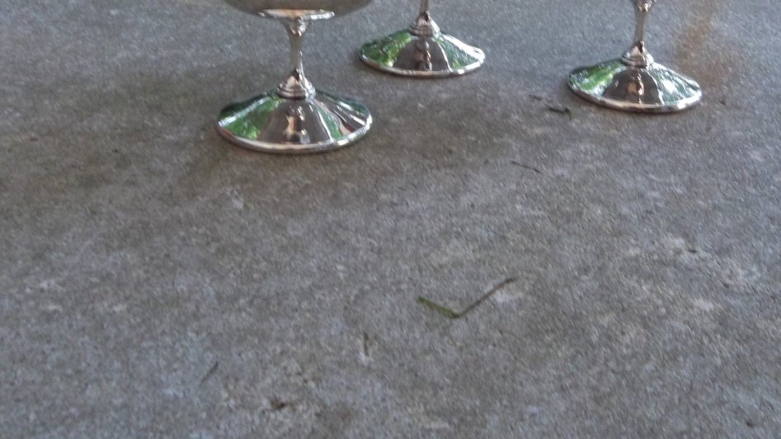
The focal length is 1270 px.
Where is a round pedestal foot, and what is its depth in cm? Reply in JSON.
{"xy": [294, 123], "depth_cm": 55.6}
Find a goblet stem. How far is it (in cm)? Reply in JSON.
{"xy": [296, 61], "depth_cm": 57.3}
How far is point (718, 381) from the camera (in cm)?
41.8
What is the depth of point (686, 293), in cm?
45.9
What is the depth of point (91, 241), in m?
0.468
